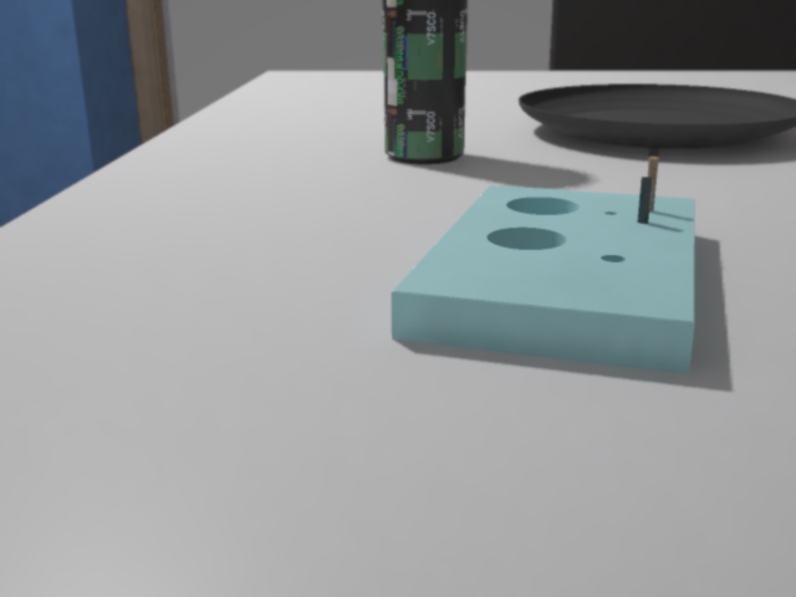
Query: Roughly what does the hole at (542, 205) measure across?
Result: 3 cm
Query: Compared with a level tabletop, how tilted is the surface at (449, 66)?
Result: 90°
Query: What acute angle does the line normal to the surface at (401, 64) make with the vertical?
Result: 90°
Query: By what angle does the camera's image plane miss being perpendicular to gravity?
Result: 69°
